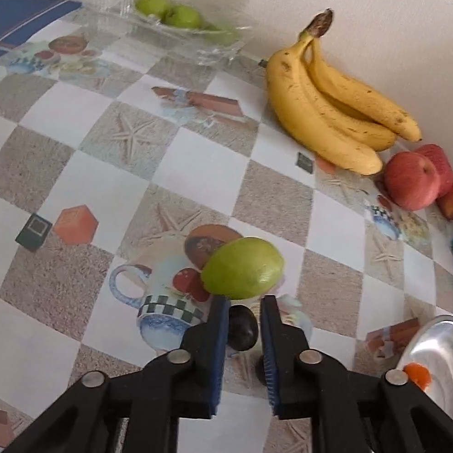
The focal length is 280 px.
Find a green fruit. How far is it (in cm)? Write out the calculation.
Position in the image: (244, 266)
Edge pixels: (203, 285), (280, 254)
Apparent size = sqrt((280 - 203)^2 + (285 - 254)^2) = 83 px
Actual size ≈ 5.2 cm
Depth = focal length * actual size / apparent size = 280 * 5.2 / 83 = 17.5 cm
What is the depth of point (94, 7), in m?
0.200
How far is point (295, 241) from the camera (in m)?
0.229
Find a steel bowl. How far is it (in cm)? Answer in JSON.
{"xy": [445, 347], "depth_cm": 24.4}
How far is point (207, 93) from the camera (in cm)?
26.9
